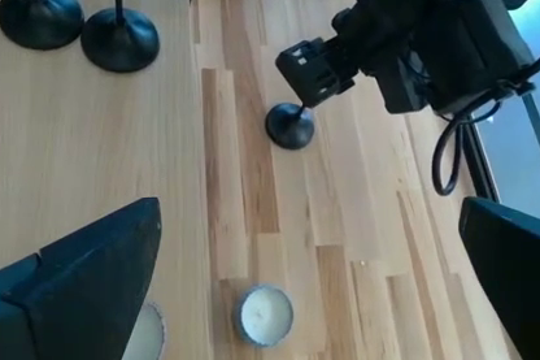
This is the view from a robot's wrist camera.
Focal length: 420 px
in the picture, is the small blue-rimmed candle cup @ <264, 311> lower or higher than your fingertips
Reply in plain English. The small blue-rimmed candle cup @ <264, 311> is lower in the picture.
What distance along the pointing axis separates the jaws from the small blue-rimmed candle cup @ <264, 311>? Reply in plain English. The approach-axis offset between the TCP and the small blue-rimmed candle cup @ <264, 311> is 263 mm.
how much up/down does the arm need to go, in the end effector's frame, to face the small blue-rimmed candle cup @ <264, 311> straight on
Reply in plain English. The up/down offset of the small blue-rimmed candle cup @ <264, 311> from the tool axis, in the gripper's own frame, is 276 mm down.
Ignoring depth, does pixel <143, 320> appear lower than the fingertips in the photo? Yes.
